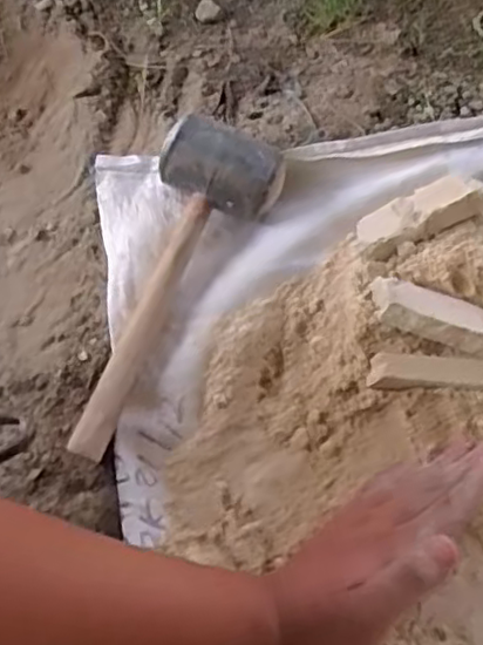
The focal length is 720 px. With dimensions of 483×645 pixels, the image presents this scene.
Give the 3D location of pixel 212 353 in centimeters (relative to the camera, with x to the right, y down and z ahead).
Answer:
(-2.2, 2.1, 55.6)

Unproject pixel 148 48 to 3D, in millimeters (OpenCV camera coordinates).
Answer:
(-97, -287, 717)

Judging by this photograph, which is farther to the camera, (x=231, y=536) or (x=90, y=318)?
(x=90, y=318)

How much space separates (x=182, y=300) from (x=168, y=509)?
0.514 ft

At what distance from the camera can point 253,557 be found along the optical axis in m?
0.524

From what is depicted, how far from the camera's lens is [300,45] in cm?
72.4

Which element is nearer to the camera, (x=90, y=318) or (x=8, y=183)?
(x=90, y=318)

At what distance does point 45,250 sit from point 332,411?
29.4 cm

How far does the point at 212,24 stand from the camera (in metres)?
0.731

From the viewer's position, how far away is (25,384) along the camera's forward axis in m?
0.586

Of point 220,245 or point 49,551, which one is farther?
point 220,245

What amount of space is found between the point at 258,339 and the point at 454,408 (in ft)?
0.491

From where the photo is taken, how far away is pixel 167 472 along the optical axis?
54.7 cm

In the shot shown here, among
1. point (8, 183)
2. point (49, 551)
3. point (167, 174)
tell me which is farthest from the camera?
point (8, 183)

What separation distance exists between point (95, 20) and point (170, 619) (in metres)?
0.595

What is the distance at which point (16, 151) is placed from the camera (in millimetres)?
687

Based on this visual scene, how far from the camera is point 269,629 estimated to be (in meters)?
0.423

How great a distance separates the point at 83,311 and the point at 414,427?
0.916ft

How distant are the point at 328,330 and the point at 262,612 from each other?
21.8cm

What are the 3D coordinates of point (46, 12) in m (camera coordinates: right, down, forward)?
(-0.211, -0.335, 0.731)

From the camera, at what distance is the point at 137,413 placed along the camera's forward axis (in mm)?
555

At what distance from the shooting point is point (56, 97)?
698mm

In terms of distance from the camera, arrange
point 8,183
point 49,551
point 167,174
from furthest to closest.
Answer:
1. point 8,183
2. point 167,174
3. point 49,551
